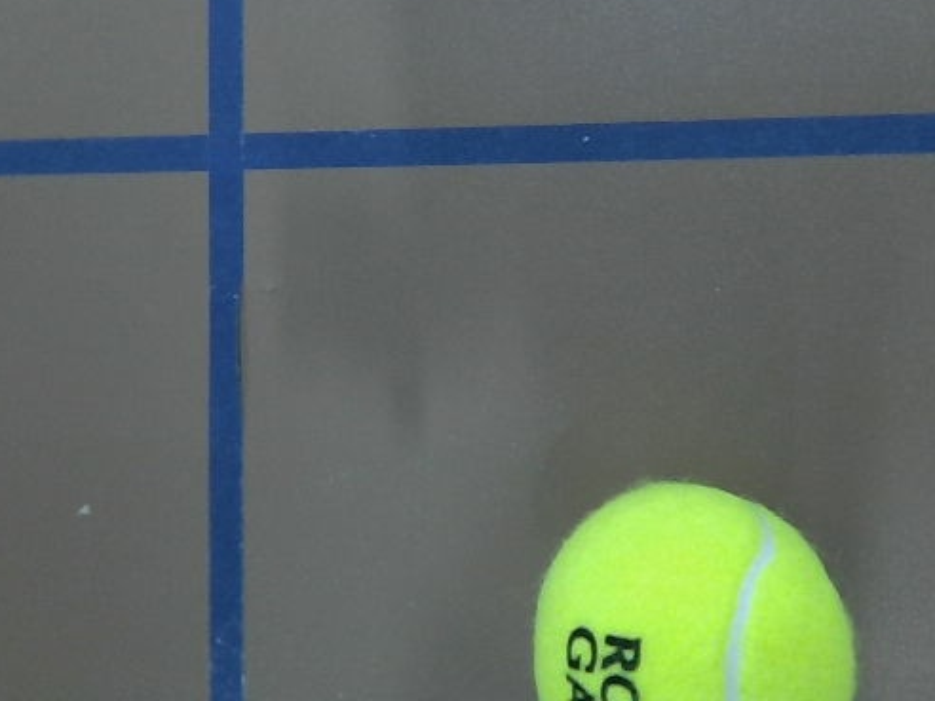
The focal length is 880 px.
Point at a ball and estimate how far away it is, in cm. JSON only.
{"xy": [683, 595], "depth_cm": 17.0}
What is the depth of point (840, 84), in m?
0.227
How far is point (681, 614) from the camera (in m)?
0.168
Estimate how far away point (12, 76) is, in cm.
25.3
